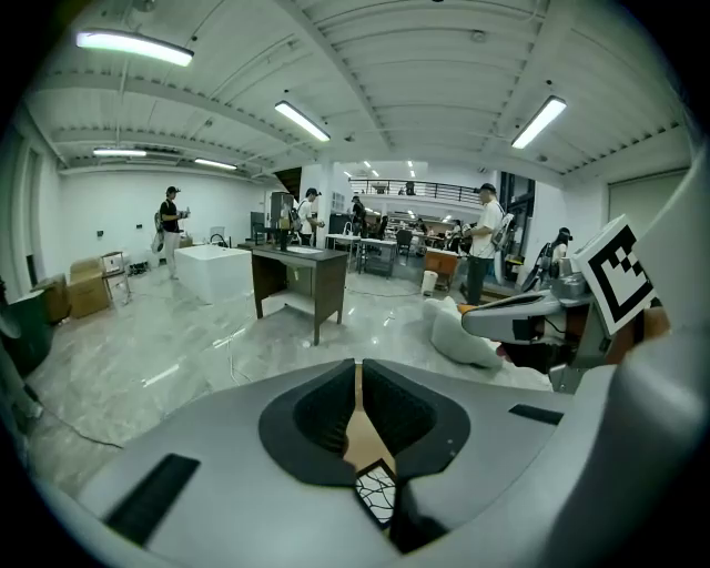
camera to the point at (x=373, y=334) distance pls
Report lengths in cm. 161.8 centimeters
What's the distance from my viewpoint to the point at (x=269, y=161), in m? 3.844 meters
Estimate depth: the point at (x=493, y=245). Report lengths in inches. 71.7 inches
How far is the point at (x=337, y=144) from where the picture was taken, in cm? 313.3 centimeters
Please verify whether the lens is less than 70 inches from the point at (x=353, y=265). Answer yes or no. No
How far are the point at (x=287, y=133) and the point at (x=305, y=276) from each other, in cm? 319.1 centimeters
